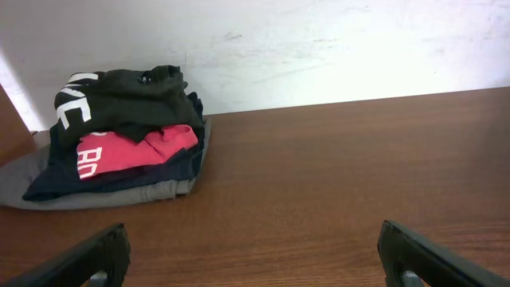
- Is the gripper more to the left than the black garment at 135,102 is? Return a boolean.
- false
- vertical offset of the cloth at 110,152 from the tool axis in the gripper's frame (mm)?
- down by 96mm
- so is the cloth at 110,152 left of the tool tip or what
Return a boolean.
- true
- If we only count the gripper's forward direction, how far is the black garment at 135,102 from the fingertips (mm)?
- 299mm
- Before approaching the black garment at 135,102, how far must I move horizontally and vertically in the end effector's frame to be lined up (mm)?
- left by 178mm, then down by 40mm
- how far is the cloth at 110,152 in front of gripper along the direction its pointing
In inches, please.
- 9.7in
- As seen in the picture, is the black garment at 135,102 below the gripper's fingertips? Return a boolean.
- false
